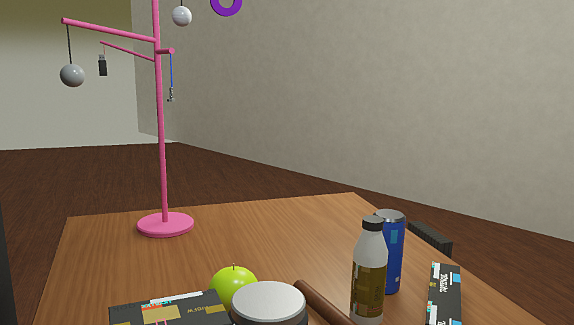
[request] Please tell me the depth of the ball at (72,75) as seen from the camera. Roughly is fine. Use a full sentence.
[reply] In this image, the depth of the ball at (72,75) is roughly 784 mm.
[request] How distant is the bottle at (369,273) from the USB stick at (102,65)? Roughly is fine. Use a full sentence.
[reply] The actual distance between the USB stick at (102,65) and the bottle at (369,273) is close to 693 mm.
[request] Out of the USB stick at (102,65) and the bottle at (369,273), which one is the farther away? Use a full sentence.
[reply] Between the bottle at (369,273) and the USB stick at (102,65), the one that lies farther from the camera is the USB stick.
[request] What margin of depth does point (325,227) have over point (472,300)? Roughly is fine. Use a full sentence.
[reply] The front-to-back separation from point (472,300) back to point (325,227) is 279 mm.
